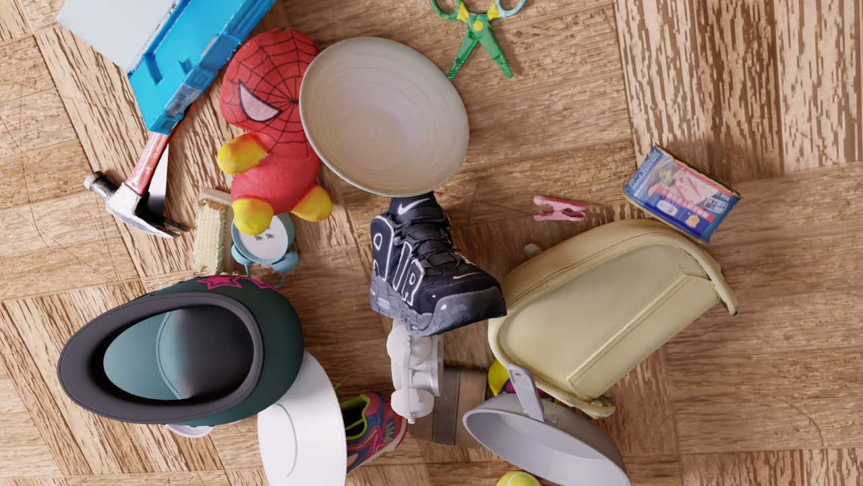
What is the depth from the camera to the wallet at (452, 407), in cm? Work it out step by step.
Opposite edges: (454, 366), (443, 444)
True size parallel to the image plane ≈ 10.1 cm
Apparent size = √((454 - 443)² + (444 - 366)²) = 79 px
Focal length ≈ 620 px
Depth = focal length · true size / apparent size = 620 · 10.1 / 79 = 79.3 cm
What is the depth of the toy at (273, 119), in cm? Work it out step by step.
Opposite edges: (252, 37), (268, 227)
True size parallel to the image plane ≈ 20.3 cm
Apparent size = √((268 - 252)² + (227 - 37)²) = 191 px
Depth = focal length · true size / apparent size = 620 · 20.3 / 191 = 65.9 cm
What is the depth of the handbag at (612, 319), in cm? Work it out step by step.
Opposite edges: (504, 367), (676, 230)
True size parallel to the image plane ≈ 23.1 cm
Apparent size = √((676 - 504)² + (367 - 230)²) = 220 px
Depth = focal length · true size / apparent size = 620 · 23.1 / 220 = 65.1 cm
